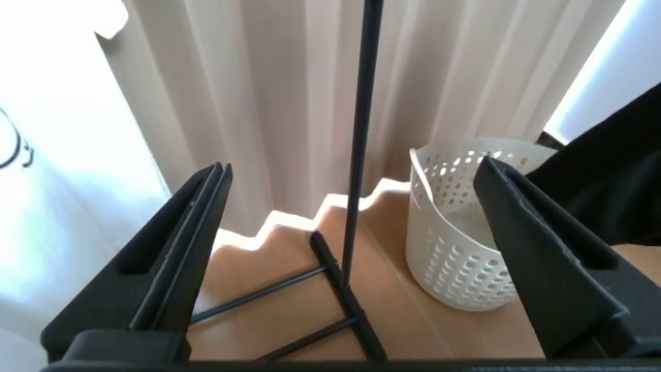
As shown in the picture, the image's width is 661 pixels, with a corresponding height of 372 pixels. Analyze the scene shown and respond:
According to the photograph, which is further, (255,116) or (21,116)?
(255,116)

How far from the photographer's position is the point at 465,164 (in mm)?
962

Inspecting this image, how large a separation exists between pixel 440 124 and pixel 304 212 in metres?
0.510

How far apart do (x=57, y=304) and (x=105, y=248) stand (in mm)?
88

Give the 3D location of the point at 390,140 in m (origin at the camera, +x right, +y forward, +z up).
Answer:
(0.200, 1.070, 0.140)

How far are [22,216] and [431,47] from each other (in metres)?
0.849

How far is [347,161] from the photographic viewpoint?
1044 mm

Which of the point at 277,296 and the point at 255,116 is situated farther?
the point at 277,296

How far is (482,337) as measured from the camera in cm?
84.8

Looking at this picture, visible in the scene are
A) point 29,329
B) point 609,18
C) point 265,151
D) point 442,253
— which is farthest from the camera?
point 609,18

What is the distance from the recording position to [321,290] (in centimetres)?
93.3

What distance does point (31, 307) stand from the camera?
1.392 ft

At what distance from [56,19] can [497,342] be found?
1.048 meters

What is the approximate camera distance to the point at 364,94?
46.1 cm

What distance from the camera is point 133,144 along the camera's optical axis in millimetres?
545

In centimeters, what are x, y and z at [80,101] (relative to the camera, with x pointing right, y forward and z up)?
(-33.3, 45.3, 11.1)

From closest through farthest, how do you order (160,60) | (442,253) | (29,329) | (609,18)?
(29,329) < (160,60) < (442,253) < (609,18)

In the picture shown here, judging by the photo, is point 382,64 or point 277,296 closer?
point 382,64

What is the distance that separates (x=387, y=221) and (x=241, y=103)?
2.045 ft

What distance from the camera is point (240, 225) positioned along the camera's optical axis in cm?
98.7

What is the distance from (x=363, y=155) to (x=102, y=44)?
450mm

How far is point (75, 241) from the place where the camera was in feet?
1.401

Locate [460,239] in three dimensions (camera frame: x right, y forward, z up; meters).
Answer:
(0.265, 0.674, -0.110)
